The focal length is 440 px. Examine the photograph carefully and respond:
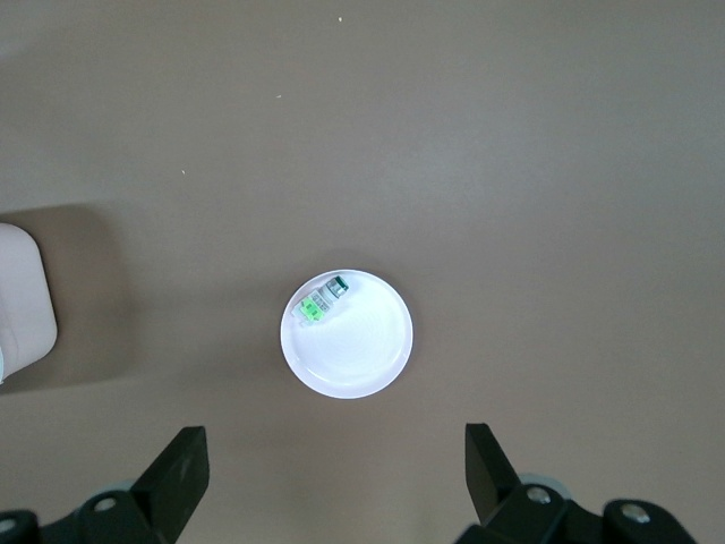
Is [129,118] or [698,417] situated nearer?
[129,118]

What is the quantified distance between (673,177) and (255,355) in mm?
635

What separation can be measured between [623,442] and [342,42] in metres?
0.698

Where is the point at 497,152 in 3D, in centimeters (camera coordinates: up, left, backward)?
(16.5, -18.1, -59.6)

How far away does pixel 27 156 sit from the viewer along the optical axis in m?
0.603

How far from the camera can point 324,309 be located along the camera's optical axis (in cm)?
59.6

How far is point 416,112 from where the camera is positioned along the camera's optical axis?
0.590m

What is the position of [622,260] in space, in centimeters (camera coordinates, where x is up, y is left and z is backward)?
(1.9, -36.2, -61.2)

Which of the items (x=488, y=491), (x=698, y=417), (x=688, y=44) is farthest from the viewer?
(x=698, y=417)

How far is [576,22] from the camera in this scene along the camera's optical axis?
57.3 centimetres

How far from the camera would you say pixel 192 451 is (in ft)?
0.445

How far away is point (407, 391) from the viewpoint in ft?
2.096

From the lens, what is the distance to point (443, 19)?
57.5 cm

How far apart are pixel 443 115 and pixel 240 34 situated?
0.956 ft

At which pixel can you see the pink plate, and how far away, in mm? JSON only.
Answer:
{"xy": [363, 353], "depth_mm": 629}

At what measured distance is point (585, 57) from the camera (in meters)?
0.579

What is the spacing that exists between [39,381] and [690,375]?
957 mm

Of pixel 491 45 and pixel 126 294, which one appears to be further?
pixel 126 294
